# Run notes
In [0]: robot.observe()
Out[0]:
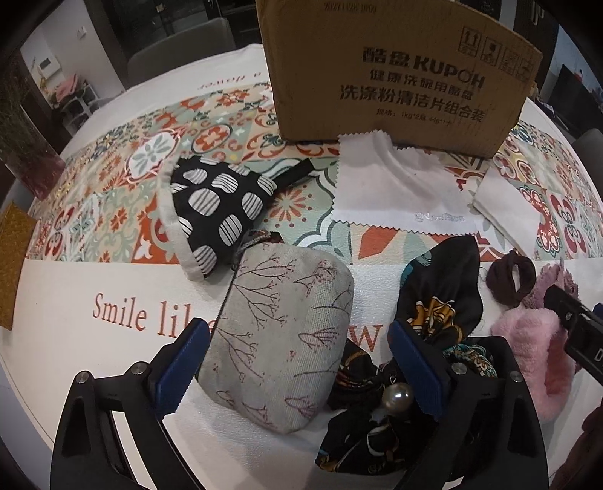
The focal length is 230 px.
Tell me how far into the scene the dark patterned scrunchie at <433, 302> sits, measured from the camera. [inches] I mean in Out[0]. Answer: The depth is 4.4 inches.
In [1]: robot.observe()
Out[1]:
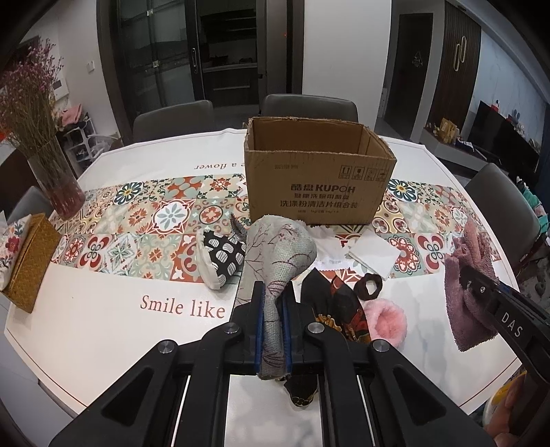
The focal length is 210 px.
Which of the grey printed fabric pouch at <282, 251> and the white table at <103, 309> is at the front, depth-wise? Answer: The grey printed fabric pouch is nearer the lens.
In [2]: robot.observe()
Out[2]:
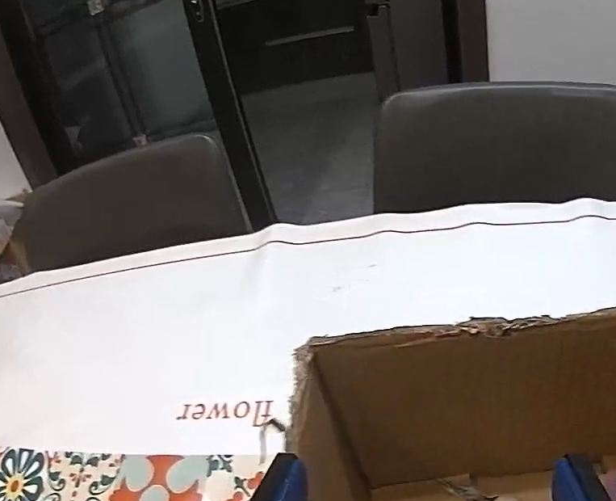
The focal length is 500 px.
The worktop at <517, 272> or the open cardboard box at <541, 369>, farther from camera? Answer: The worktop, I'd say.
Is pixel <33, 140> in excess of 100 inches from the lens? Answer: no
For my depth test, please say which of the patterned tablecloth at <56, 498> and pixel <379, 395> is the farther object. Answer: The patterned tablecloth at <56, 498> is further away.
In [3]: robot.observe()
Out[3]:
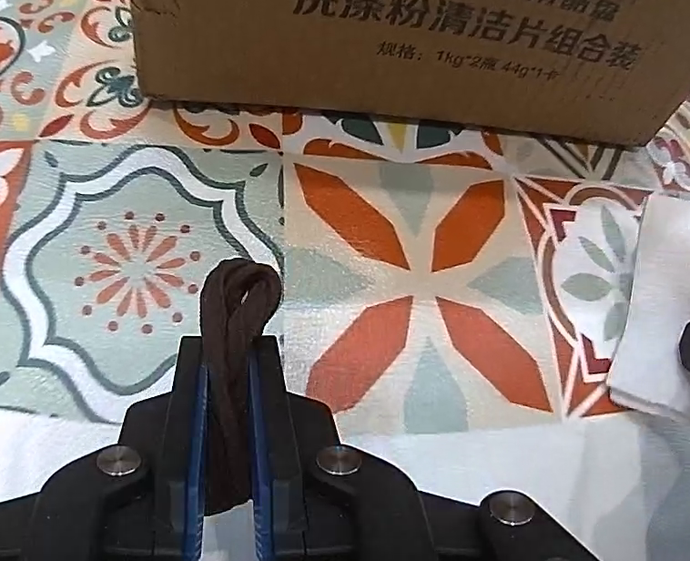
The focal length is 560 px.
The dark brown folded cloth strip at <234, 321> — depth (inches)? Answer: About 4.6 inches.
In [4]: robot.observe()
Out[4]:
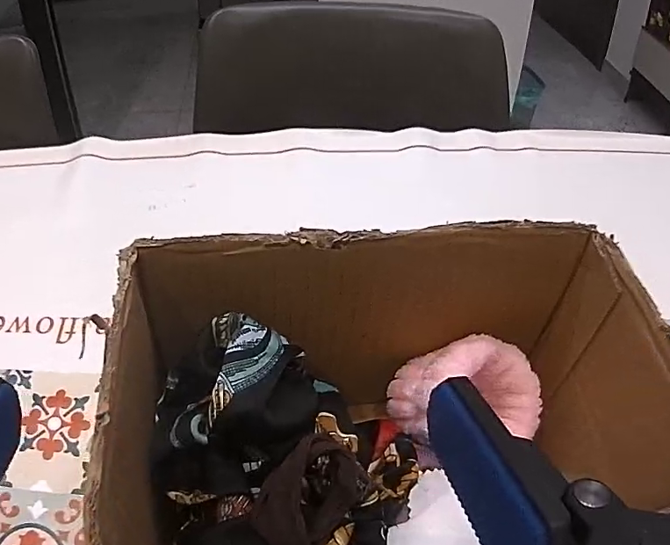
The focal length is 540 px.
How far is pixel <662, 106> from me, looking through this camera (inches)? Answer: 84.4 inches from the camera.
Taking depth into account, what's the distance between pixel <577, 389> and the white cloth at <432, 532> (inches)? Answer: roughly 4.4 inches
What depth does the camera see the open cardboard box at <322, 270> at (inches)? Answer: I'd say 9.8 inches.
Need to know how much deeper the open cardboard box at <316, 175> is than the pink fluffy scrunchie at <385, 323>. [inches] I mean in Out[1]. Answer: The open cardboard box at <316, 175> is farther by 2.7 inches.
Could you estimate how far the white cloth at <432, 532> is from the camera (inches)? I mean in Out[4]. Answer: I'd estimate 10.0 inches.
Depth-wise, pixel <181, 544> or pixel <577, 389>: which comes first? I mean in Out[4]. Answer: It looks like pixel <181, 544> is nearer.
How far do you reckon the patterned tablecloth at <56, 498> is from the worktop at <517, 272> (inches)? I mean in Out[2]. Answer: 19.2 inches
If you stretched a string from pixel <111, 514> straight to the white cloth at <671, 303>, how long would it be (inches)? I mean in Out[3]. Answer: It comes to 7.3 inches.
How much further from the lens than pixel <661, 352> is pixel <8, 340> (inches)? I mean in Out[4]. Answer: It's 5.7 inches deeper.
